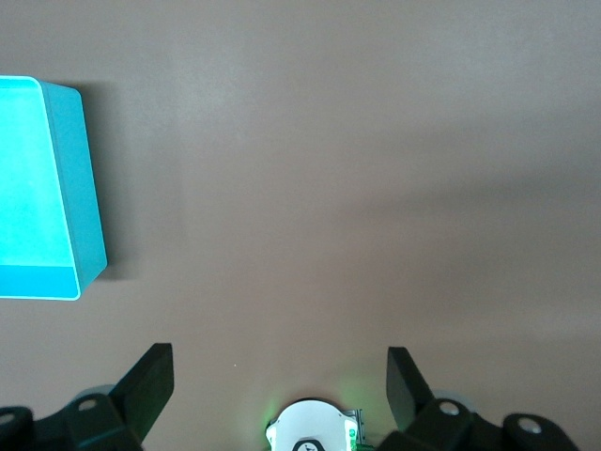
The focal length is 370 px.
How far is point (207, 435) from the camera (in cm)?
77.0
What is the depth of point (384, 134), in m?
0.574
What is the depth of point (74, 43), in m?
0.542
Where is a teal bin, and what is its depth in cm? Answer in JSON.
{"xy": [53, 254], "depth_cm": 64.6}
